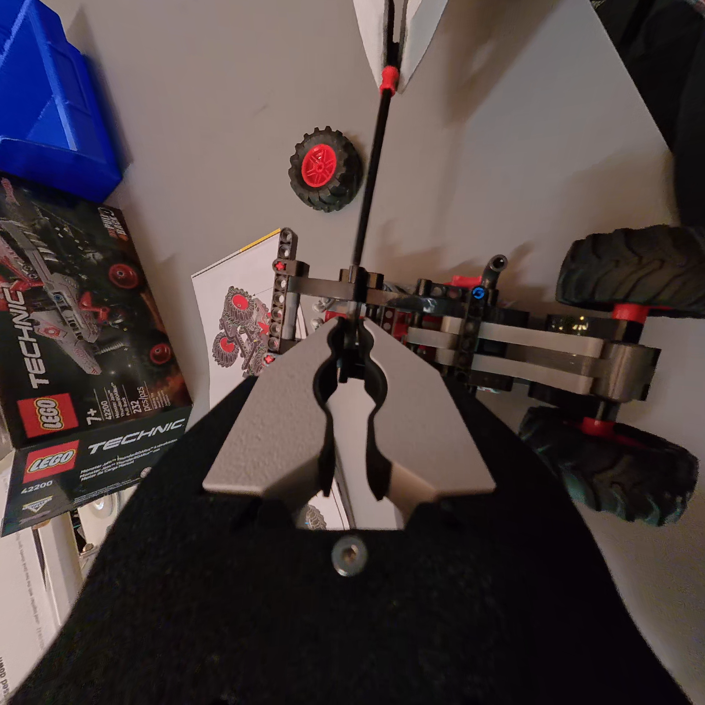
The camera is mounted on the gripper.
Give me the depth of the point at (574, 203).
18.1 centimeters

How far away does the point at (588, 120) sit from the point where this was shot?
17.6 centimeters

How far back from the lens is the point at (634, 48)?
16.6 centimeters

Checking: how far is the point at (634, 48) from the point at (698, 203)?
9.7 centimeters

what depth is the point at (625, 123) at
16.9 centimeters

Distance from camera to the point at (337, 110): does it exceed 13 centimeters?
yes

